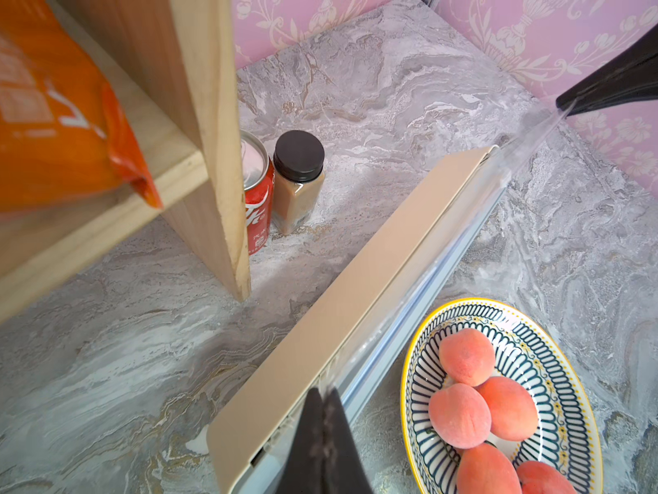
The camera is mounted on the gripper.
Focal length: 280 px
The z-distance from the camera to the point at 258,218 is 9.1 in.
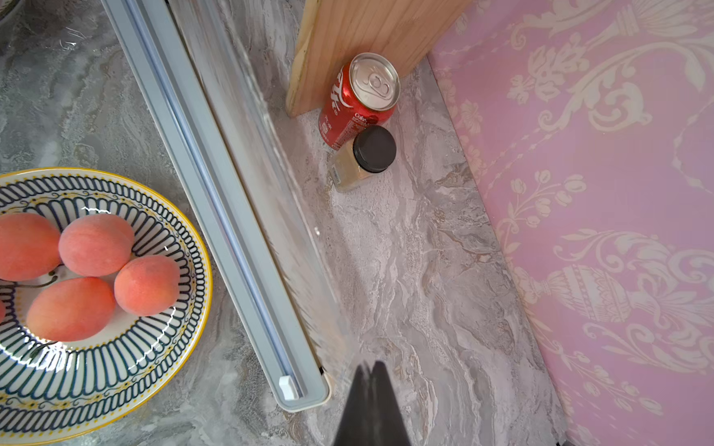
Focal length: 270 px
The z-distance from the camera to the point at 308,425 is 12.7 in.
